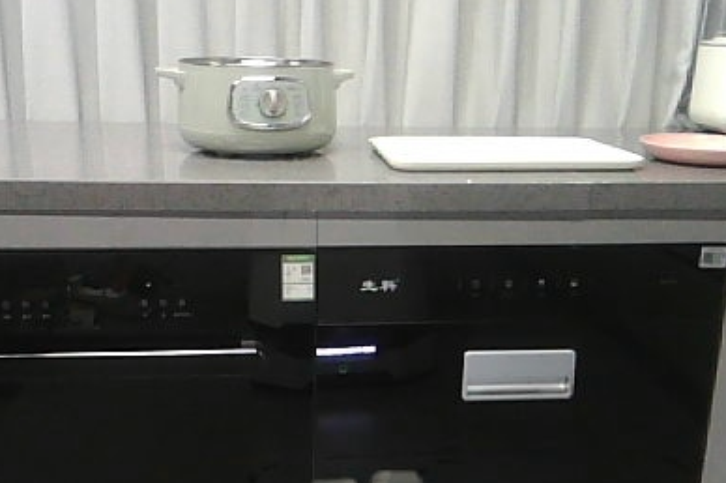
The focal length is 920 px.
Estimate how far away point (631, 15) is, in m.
1.804
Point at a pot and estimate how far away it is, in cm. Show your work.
Pixel: (242, 105)
Edge pixels: (180, 105), (335, 105)
Span in the image = 335 - 180 = 155 px
Real span ~ 23.0 cm
Depth = focal length * real span / span in the image = 920 * 23.0 / 155 = 136.5 cm
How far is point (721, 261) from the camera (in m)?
1.303
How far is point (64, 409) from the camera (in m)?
1.244
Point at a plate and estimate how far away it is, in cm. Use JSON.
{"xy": [704, 148], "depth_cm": 134.6}
